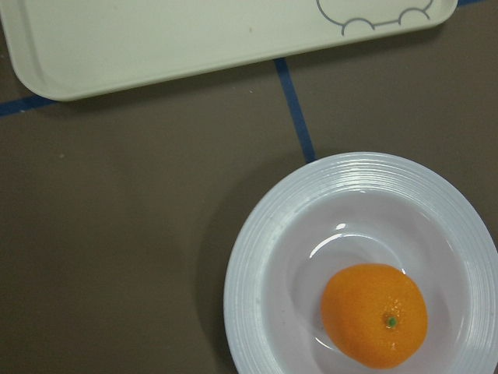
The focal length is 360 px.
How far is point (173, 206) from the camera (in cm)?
28.9
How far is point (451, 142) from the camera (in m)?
0.325
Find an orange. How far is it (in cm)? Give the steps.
Location: (374, 312)
Endpoints: (350, 357), (398, 270)
Apparent span = √((398 − 350)² + (357 − 270)²) = 99 px
True span ≈ 6.9 cm
Depth = focal length × true span ÷ apparent span = 360 × 6.9 ÷ 99 = 25.1 cm
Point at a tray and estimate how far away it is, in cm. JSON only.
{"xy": [75, 50], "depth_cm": 28.6}
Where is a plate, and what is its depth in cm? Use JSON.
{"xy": [348, 209], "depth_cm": 28.7}
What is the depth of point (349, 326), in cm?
24.4
